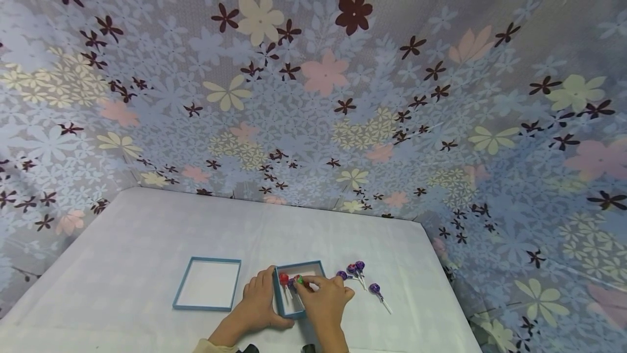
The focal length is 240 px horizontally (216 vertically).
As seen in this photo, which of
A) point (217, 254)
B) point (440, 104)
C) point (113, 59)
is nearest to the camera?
point (113, 59)

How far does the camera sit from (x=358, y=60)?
42.8 centimetres

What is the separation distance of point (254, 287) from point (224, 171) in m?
0.347

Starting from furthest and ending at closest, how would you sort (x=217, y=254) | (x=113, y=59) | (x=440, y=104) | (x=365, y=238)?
(x=365, y=238)
(x=217, y=254)
(x=440, y=104)
(x=113, y=59)

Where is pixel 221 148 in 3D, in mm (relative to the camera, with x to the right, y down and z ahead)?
(-219, -77, 608)

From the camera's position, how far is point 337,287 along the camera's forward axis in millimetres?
495

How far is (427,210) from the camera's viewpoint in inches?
31.46

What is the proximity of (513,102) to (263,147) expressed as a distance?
577 mm

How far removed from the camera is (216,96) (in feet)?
1.571

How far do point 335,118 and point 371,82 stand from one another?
4.20 inches

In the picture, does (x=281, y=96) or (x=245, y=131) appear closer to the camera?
(x=281, y=96)

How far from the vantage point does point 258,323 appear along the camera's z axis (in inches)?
18.69

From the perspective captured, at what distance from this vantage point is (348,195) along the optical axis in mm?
771

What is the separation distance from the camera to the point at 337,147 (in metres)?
0.601

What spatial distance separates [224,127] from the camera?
547 mm

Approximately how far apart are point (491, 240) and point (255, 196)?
68.6 centimetres

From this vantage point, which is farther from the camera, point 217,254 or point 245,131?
point 217,254

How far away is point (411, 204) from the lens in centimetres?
79.9

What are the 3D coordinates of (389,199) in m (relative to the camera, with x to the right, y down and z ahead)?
(0.277, 0.085, 0.784)

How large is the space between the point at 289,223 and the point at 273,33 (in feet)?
1.888

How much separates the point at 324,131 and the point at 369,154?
15.5 centimetres

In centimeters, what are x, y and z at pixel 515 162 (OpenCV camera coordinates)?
(48.1, -3.4, 54.6)

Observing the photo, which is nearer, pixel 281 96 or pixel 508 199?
pixel 281 96
